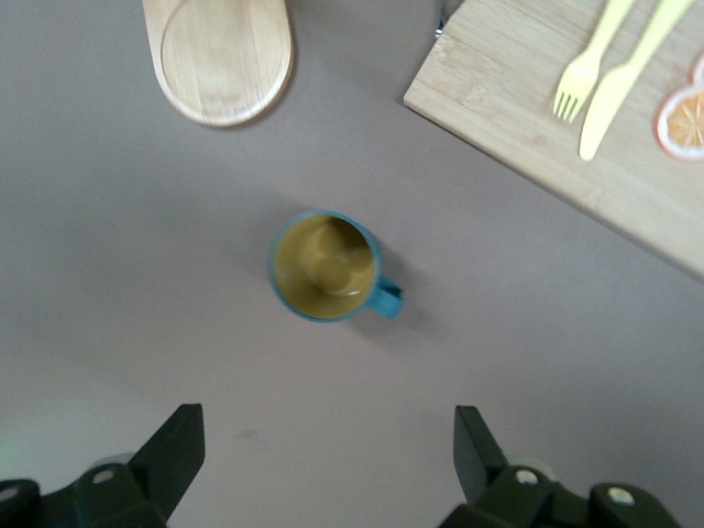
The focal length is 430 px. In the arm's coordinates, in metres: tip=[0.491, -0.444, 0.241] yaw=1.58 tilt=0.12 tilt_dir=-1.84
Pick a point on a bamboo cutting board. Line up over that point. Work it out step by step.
Bamboo cutting board: at (221, 52)
Where the gripper would land: (374, 319)
Error right in the image ≈ -0.139 m
Error up in the image ≈ 0.255 m
Image right, in the arm's axes = (cos(yaw), sin(yaw)) = (cos(1.58), sin(1.58)) = (-0.009, 1.000)
Image up, in the arm's axes = (-sin(yaw), cos(yaw)) = (-1.000, -0.009)
Move = error right × image right + error up × image up = -0.139 × (-0.009, 1.000) + 0.255 × (-1.000, -0.009) = (-0.254, -0.141) m
New position = tip + move = (0.491, -0.444) + (-0.254, -0.141) = (0.237, -0.585) m
Length of the move = √((-0.254)² + (-0.141)²) = 0.291 m
Lined up before moving (within 0.02 m)? 0.291 ≥ 0.02, so no
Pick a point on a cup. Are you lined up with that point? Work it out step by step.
Cup: at (326, 275)
Where the gripper would land: (374, 319)
Error right in the image ≈ -0.046 m
Error up in the image ≈ 0.042 m
Image right, in the arm's axes = (cos(yaw), sin(yaw)) = (cos(1.58), sin(1.58)) = (-0.009, 1.000)
Image up, in the arm's axes = (-sin(yaw), cos(yaw)) = (-1.000, -0.009)
Move = error right × image right + error up × image up = -0.046 × (-0.009, 1.000) + 0.042 × (-1.000, -0.009) = (-0.042, -0.046) m
New position = tip + move = (0.491, -0.444) + (-0.042, -0.046) = (0.449, -0.490) m
Length of the move = √((-0.042)² + (-0.046)²) = 0.062 m
Lined up (within 0.02 m)? 0.062 ≥ 0.02, so no
